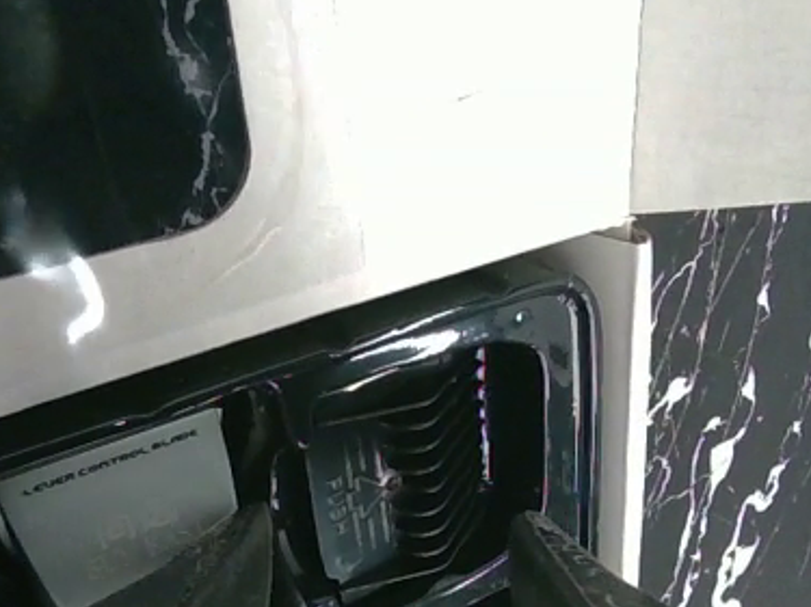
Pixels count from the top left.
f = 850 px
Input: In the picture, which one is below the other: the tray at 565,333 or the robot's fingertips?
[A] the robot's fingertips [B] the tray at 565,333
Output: A
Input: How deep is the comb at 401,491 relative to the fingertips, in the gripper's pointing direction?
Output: 1.3 centimetres.
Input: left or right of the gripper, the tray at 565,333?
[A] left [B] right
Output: B
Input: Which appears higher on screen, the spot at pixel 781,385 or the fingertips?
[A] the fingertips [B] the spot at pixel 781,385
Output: B
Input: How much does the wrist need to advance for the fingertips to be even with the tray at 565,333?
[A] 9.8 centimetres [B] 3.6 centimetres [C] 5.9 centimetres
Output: B
